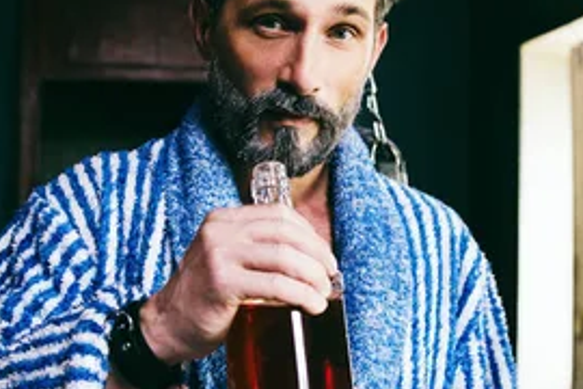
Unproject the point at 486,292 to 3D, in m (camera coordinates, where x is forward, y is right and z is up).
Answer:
(1.42, 0.23, -0.12)

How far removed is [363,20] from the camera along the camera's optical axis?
4.33ft

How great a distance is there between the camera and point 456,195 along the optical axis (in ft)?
20.5

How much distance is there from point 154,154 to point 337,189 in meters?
0.22

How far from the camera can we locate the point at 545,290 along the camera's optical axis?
5.49m

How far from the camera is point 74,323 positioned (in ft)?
3.50

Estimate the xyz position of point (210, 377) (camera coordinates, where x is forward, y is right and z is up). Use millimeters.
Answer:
(1256, -86, -193)

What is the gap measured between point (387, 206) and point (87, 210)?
13.9 inches

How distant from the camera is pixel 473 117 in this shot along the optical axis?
6.21m

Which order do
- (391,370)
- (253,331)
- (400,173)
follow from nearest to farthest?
(253,331) → (391,370) → (400,173)

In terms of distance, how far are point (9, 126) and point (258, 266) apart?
17.3 feet

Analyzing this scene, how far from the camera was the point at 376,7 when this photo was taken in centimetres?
140

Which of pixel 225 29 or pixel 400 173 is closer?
pixel 225 29

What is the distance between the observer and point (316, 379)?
94 cm

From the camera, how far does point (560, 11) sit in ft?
16.7

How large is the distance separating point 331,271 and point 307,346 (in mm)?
63

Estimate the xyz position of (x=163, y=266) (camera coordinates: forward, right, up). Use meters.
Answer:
(1.29, -0.14, -0.08)

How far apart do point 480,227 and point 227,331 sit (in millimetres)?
5125

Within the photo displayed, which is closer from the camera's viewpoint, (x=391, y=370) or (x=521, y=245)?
(x=391, y=370)

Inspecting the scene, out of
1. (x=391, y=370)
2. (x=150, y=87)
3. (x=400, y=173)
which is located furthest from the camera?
(x=150, y=87)

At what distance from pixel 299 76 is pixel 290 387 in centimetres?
43

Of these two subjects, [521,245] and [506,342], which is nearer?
[506,342]

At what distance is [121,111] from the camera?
23.5 ft
